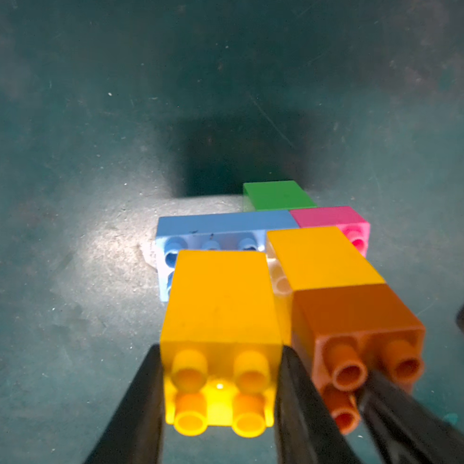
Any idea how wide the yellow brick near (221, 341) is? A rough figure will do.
~3 cm
